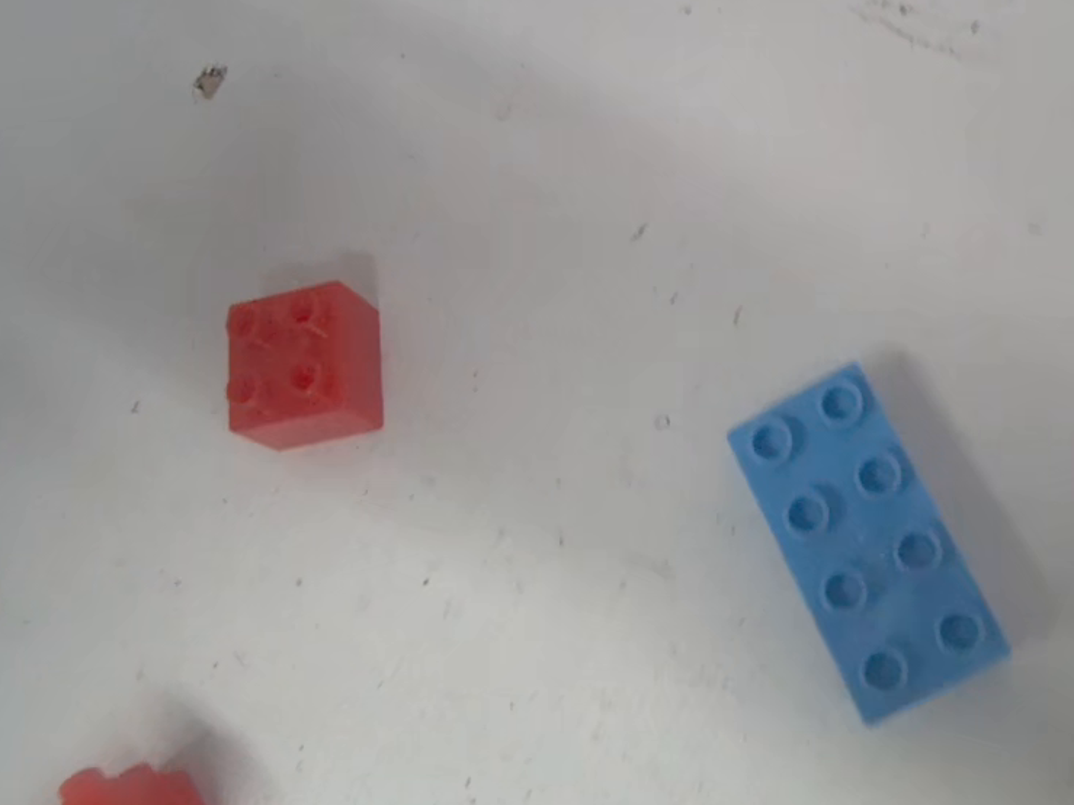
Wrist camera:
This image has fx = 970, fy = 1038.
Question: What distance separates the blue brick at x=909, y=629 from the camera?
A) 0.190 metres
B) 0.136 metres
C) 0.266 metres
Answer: A

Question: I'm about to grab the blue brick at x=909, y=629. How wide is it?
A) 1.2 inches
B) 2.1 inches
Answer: A

